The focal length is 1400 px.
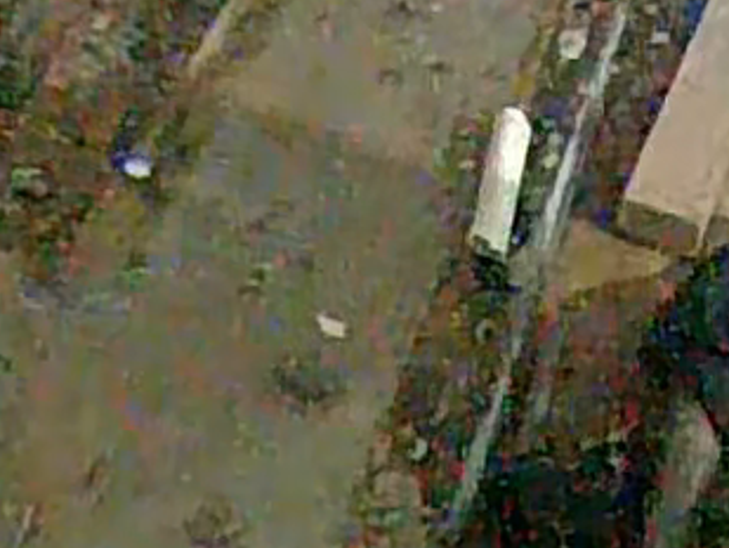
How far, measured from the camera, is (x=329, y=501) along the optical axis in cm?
64.2

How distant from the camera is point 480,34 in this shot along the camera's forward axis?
85.7 centimetres

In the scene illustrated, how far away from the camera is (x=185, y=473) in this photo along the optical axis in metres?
0.664

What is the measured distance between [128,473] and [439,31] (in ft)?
1.094

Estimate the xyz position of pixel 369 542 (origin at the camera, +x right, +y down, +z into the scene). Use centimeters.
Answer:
(0.4, 11.6, 63.0)

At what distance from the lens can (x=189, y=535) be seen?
0.647 meters

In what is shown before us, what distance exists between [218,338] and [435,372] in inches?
4.54

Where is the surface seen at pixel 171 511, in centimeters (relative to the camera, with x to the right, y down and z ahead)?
(-8.0, 10.2, 65.4)

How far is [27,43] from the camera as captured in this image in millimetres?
938

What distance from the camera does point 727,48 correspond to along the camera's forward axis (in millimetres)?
869

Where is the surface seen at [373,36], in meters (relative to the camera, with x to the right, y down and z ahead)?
(0.007, -0.141, 0.845)

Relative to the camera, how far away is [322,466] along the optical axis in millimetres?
651

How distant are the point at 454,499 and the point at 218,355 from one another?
0.490 ft

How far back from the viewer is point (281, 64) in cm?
83.9

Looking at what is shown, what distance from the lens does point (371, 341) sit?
2.327ft
